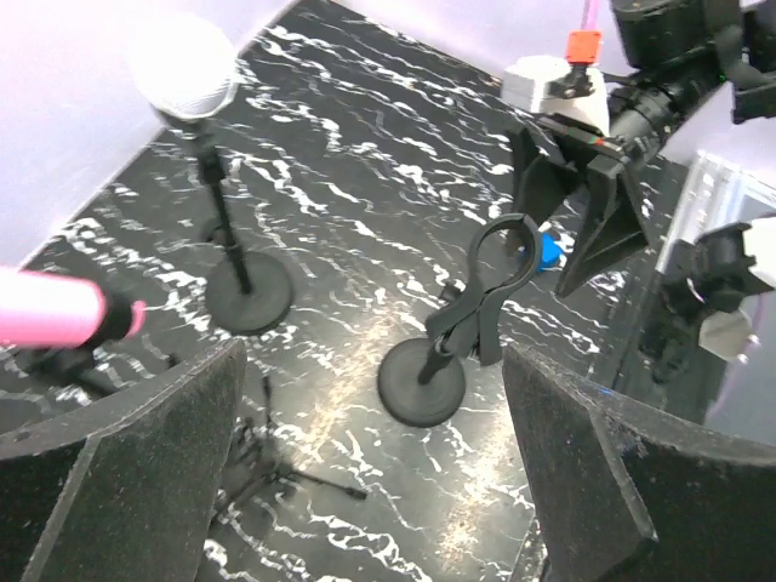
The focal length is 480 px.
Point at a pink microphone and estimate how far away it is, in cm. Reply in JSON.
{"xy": [46, 309], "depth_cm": 21.4}
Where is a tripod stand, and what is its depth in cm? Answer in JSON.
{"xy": [255, 460], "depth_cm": 54.2}
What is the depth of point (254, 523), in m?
0.517
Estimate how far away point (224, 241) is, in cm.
47.5
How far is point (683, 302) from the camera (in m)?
0.630
